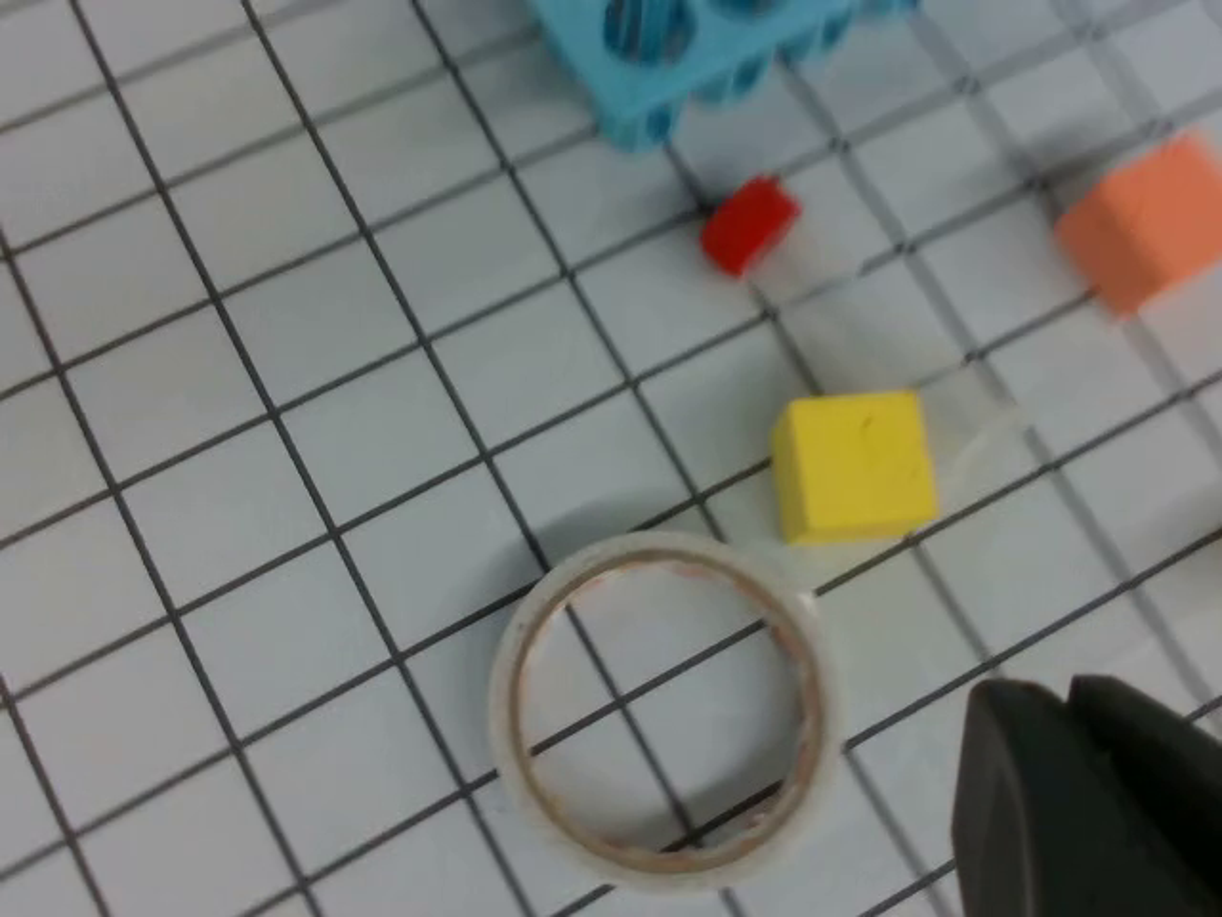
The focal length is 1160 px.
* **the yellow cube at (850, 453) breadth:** 4.3 cm
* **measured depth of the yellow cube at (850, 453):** 31.1 cm
